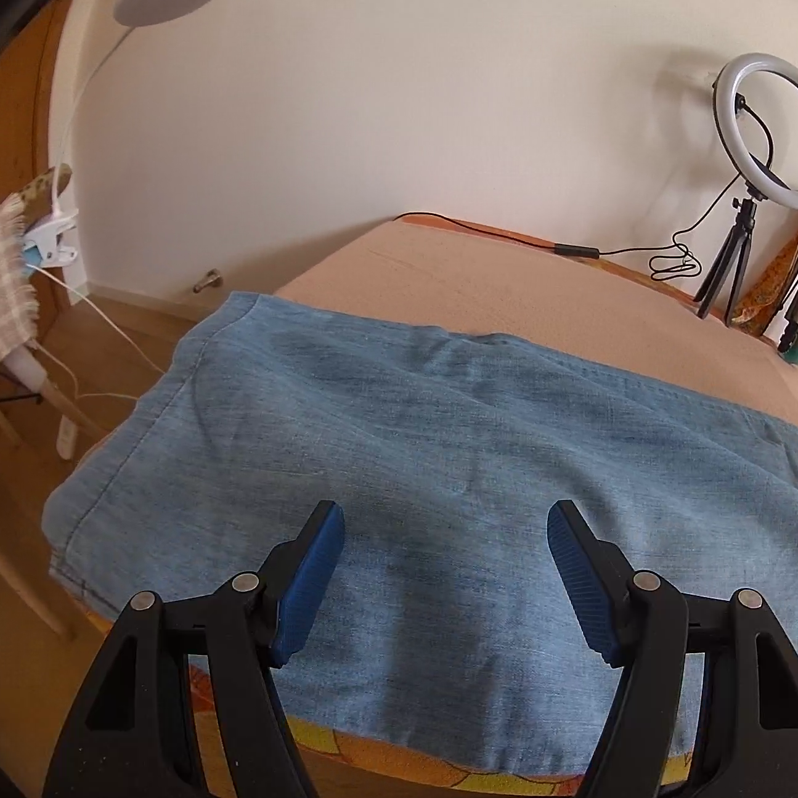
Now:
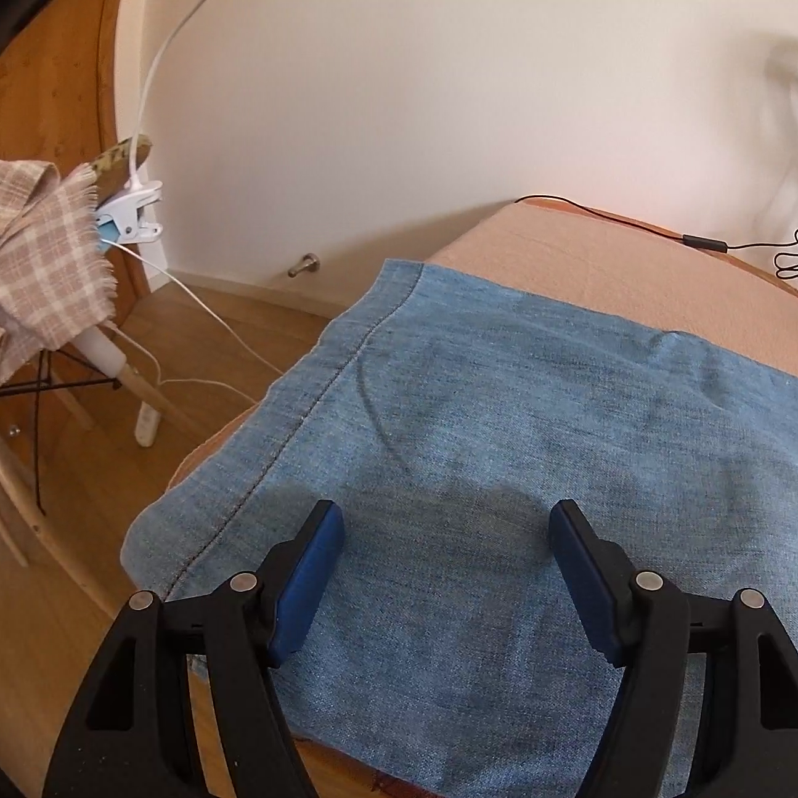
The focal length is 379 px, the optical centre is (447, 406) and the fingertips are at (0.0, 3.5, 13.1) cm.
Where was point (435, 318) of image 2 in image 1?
[254, 337]
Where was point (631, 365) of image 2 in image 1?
[396, 372]
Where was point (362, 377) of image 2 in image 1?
[195, 386]
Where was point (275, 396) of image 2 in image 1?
[140, 406]
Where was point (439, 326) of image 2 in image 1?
[254, 344]
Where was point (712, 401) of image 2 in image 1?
[481, 399]
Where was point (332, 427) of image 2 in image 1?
[173, 423]
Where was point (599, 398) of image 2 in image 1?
[359, 405]
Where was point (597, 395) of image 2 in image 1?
[357, 403]
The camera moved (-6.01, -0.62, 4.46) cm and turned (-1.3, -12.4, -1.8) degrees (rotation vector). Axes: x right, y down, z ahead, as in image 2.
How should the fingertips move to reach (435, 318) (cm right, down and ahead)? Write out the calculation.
Same point in image 1: (254, 337)
Lens distortion: too large to triangulate
Estimated depth ≈ 19.1 cm
Right of the camera = (x − centre x) × depth / focal length = (435 − 447) × 19.1 / 379 = -0.6 cm
Down from the camera = (y − centre y) × depth / focal length = (318 − 406) × 19.1 / 379 = -4.4 cm
From the fingertips = (right, down, depth) − fingertips = (-0.6, -4.4, 19.1) − (0.0, 3.5, 13.1) = (-0.6, -7.9, 6.0) cm
Between the fingers? no
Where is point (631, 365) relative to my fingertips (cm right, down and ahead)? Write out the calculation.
Same point in image 1: (396, 372)
Lens distortion: too large to triangulate
Estimated depth ≈ 16.9 cm
Right of the camera ≈ 9.0 cm
Down from the camera ≈ -2.0 cm
From the fingertips = (right, down, depth) − fingertips = (9.0, -2.0, 16.9) − (0.0, 3.5, 13.1) = (9.0, -5.5, 3.8) cm
Between the fingers? no
